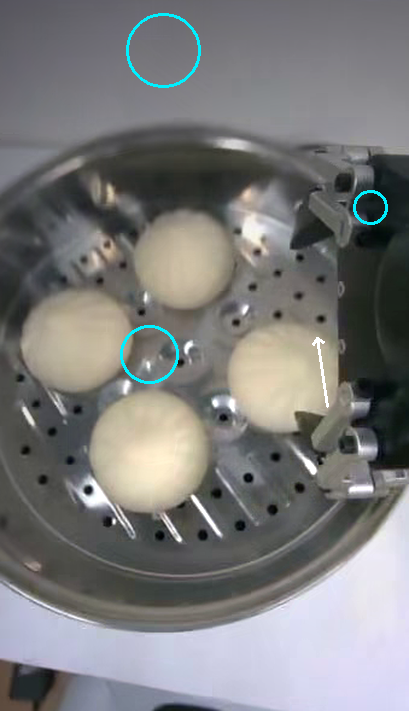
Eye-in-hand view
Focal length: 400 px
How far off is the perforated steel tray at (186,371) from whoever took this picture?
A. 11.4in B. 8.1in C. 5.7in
A

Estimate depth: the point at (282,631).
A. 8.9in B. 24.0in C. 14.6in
C

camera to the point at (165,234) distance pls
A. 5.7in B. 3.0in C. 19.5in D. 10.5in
D

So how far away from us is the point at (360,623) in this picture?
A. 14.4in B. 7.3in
A

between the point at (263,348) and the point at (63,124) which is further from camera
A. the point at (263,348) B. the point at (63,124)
B

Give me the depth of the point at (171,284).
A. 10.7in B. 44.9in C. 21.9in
A

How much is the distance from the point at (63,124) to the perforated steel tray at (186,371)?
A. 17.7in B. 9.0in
A

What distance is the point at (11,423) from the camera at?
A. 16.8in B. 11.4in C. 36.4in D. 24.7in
B

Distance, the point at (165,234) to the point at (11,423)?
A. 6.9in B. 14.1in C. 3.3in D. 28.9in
A

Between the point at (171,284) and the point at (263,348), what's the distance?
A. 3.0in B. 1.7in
A

